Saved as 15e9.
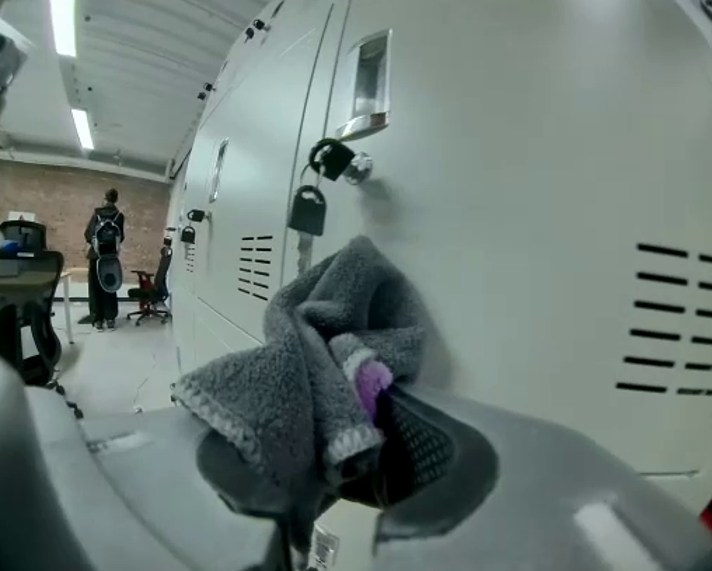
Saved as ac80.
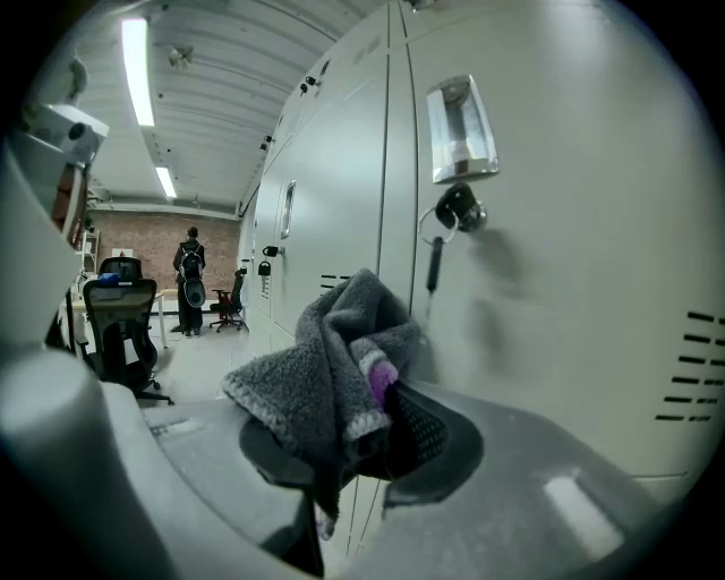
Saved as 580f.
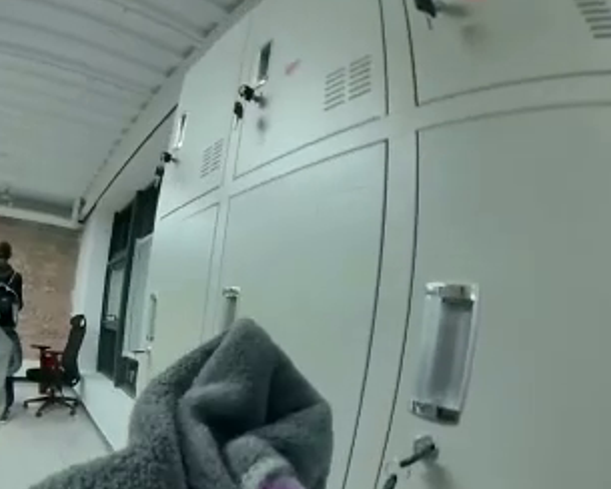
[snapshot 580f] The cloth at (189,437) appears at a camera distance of 7 centimetres.
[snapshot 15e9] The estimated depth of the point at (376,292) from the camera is 11 centimetres.
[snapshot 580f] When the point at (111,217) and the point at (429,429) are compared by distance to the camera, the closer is the point at (429,429).
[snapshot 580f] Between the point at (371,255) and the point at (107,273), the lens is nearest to the point at (371,255).
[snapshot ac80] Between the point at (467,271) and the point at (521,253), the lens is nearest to the point at (521,253).
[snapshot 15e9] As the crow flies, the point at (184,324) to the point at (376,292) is 53 centimetres.
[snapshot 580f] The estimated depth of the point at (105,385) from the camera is 268 centimetres.
